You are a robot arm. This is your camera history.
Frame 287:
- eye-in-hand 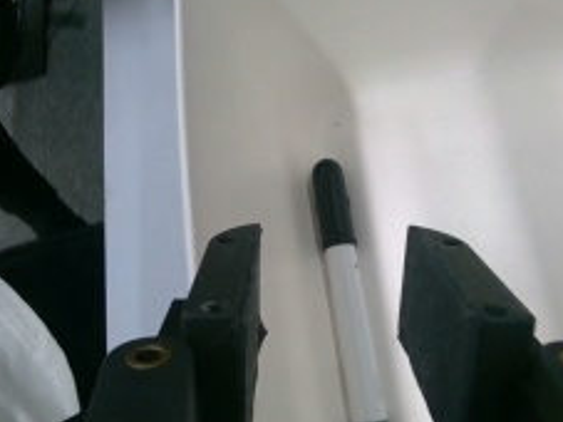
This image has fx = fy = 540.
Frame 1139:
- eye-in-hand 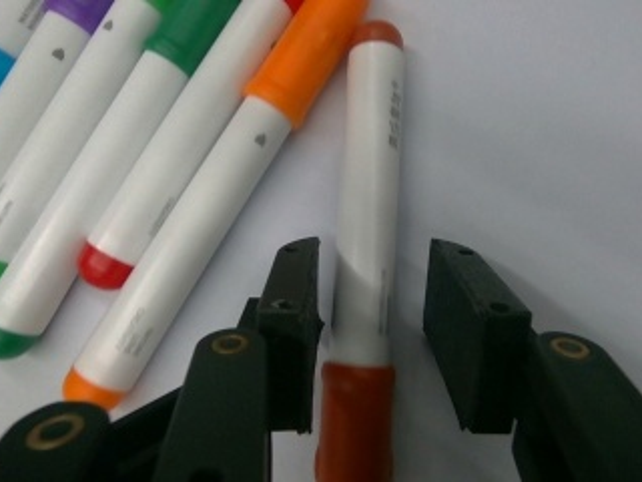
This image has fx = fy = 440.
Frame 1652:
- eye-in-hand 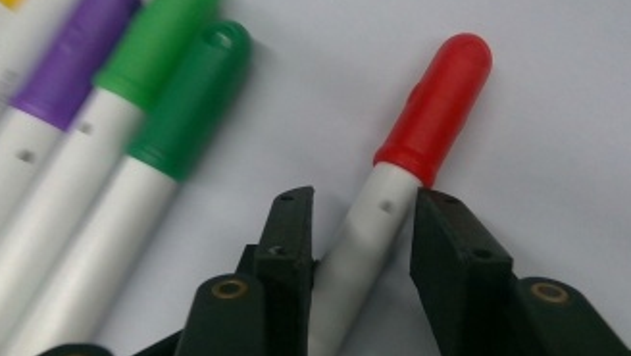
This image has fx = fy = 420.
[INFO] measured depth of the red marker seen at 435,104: 12 cm.
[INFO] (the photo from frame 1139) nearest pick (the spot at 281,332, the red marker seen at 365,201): The spot at 281,332.
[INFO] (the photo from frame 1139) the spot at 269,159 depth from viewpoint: 12 cm.
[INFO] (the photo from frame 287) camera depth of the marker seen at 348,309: 24 cm.
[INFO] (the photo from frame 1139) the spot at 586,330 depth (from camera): 11 cm.
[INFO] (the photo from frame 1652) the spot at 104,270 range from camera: 10 cm.
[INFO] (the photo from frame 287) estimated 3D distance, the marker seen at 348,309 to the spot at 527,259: 8 cm.
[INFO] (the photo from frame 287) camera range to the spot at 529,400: 7 cm.
